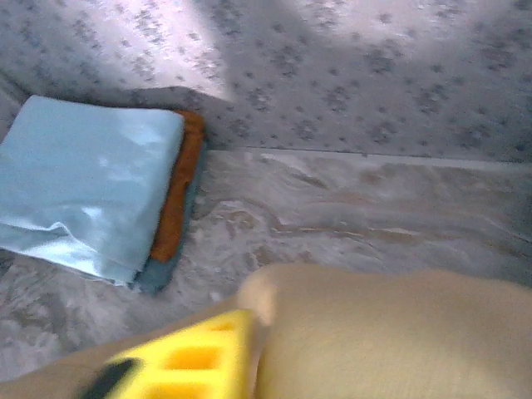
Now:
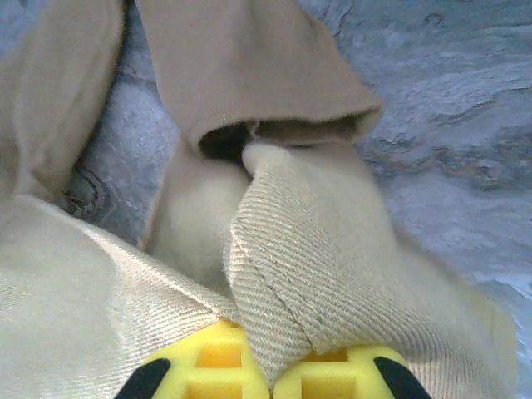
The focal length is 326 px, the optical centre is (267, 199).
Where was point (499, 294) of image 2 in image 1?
out of view
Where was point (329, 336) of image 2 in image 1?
moved
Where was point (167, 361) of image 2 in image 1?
on the gripper
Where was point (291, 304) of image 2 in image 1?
moved
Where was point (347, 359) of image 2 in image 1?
on the gripper
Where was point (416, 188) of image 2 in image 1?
out of view
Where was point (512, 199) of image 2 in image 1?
out of view
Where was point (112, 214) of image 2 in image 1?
out of view
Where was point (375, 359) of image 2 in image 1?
on the gripper
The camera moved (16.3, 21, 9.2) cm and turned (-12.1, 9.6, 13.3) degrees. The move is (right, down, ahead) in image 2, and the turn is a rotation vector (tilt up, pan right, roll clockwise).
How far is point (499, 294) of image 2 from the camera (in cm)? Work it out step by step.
In image 1: out of view, so can't triangulate
Depth by eye ~ 21.3 cm
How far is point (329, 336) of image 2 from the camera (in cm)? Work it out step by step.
In image 1: it moved, so can't triangulate
Depth by eye ~ 7.1 cm
